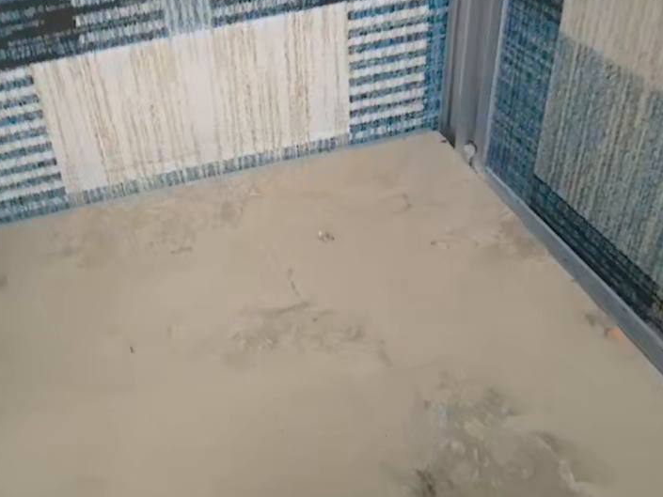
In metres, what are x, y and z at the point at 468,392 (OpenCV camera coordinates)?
(0.068, 0.071, 0.360)

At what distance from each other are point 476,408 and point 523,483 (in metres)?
0.04

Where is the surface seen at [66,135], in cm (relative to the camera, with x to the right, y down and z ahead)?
(-22.0, -8.7, 49.0)

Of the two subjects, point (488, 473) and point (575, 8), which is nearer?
point (488, 473)

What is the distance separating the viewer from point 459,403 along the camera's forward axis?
35.5 cm

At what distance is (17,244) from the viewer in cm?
45.4

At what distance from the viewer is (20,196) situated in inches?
19.82

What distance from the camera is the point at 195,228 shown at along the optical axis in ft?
1.52

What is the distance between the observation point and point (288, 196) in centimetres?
49.3

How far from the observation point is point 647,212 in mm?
437

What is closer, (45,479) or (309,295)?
(45,479)

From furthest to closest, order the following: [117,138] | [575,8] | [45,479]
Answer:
[117,138] > [575,8] > [45,479]

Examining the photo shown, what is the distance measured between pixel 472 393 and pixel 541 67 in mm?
255

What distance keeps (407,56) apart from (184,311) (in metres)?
0.29

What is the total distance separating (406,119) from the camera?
589mm

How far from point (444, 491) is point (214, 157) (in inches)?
12.96

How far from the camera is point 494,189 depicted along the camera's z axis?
0.50 meters

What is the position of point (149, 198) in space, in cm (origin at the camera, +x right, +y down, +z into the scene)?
(-14.9, -3.8, 49.6)

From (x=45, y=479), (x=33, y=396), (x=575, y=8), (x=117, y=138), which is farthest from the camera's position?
(x=117, y=138)

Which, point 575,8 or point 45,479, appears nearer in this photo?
point 45,479

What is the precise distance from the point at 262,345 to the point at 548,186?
0.885 feet

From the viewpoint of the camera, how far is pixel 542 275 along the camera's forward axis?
1.401ft

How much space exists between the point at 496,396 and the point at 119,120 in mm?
340
